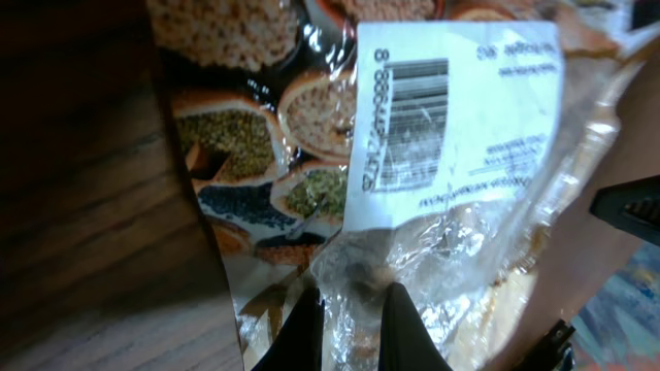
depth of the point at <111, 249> 6.4 centimeters
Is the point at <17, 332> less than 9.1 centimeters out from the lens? yes
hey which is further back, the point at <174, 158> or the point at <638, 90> the point at <638, 90>
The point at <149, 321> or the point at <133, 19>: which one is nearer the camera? the point at <133, 19>
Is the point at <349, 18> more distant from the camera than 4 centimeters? yes
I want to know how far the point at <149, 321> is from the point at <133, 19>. 6.3 centimeters
